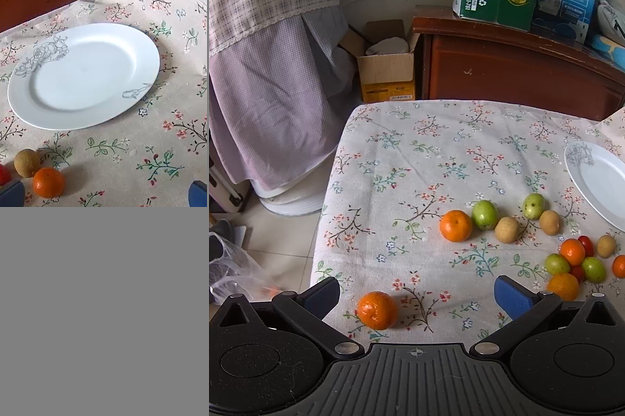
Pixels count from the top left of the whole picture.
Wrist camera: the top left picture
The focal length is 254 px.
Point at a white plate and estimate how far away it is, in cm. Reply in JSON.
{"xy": [83, 76], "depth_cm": 32.9}
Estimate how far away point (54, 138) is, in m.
0.274
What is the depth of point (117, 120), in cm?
27.8
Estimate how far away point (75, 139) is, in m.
0.271
